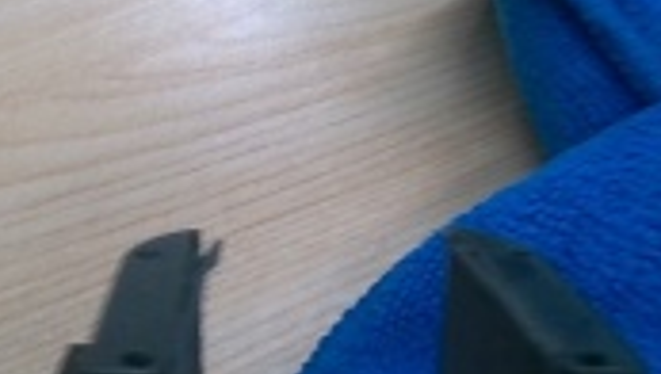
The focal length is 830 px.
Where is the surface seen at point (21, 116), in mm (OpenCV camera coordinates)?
(-60, -14, 156)

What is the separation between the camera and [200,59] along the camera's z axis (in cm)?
17.1

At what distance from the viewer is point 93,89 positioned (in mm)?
162

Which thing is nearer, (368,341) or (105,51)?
(368,341)

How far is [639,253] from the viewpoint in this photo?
104 millimetres

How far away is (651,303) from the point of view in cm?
10.3

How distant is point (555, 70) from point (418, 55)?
0.118 ft

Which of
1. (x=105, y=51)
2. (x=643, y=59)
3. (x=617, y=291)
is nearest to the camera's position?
(x=617, y=291)

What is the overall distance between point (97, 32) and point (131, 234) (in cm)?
5.3

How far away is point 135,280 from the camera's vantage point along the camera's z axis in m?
0.09

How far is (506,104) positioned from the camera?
173mm

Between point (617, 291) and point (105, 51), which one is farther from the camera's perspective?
point (105, 51)

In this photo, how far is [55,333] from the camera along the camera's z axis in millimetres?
128

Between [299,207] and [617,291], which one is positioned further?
[299,207]

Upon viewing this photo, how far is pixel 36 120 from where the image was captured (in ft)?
0.51

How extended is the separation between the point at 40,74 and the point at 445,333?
0.342 ft

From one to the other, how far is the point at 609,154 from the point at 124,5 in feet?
0.36

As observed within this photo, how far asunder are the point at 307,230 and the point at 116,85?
5.1cm

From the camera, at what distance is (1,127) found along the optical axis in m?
0.15

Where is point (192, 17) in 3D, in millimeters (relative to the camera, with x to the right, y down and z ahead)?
(-30, -36, 179)

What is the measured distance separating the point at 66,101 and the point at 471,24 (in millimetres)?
89

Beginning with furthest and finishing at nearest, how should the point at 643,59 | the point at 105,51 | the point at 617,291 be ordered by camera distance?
the point at 105,51 → the point at 643,59 → the point at 617,291

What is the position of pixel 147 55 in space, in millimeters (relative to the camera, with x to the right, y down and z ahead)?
(-38, -27, 170)
